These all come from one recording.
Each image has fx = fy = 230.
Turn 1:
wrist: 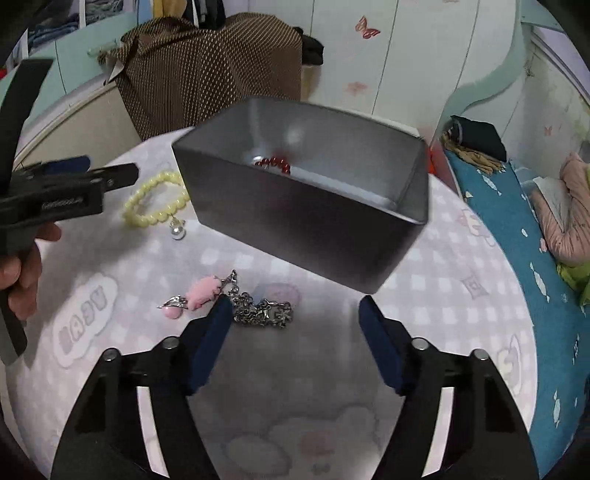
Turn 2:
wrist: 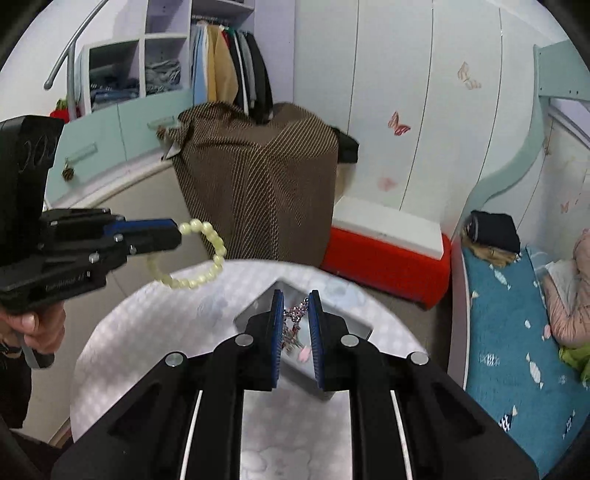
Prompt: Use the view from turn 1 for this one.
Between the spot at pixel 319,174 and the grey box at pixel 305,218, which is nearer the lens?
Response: grey box at pixel 305,218

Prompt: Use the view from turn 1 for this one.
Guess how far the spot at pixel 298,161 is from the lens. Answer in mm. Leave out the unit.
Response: 197

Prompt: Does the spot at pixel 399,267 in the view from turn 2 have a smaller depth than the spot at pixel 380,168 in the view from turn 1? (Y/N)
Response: N

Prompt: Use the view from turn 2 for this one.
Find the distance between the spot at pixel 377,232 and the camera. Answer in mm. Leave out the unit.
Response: 1062

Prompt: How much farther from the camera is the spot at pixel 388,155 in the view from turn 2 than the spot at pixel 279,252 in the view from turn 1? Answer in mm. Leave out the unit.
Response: 973

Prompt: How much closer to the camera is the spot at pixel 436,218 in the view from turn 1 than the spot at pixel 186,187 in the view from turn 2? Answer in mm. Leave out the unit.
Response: 693

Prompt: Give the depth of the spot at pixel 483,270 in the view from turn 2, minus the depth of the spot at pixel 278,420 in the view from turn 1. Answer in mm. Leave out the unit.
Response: 676

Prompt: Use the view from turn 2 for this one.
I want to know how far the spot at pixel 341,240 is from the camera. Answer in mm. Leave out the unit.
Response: 1134

